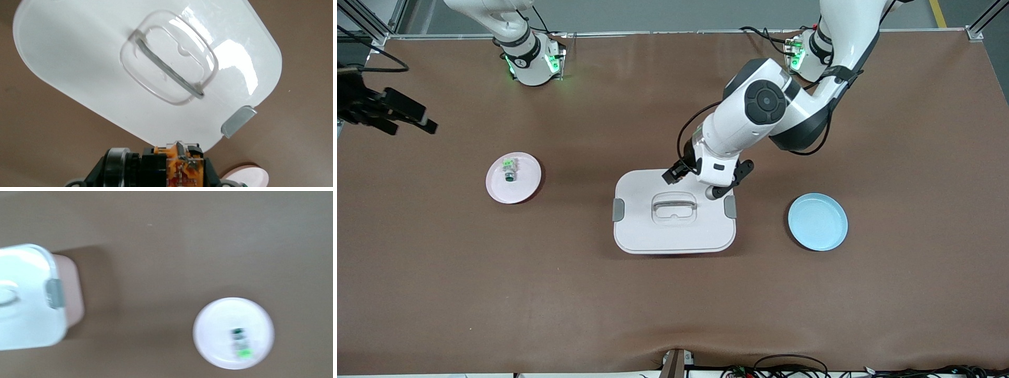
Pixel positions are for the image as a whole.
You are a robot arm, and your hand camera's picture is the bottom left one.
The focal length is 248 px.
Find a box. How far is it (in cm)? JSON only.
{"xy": [8, 299], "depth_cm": 57.5}
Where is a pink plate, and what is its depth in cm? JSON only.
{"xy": [233, 333], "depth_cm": 61.6}
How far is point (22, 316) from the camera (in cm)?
57.4
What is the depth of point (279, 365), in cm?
61.4
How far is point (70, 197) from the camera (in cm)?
67.1
